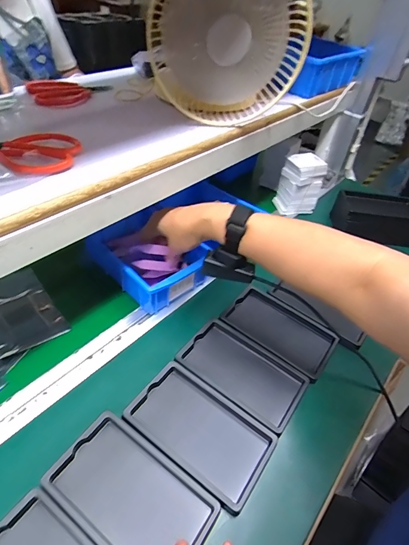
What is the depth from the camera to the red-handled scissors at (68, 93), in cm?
51.6
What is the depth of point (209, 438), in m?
0.390
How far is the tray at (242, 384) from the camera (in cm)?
46.4
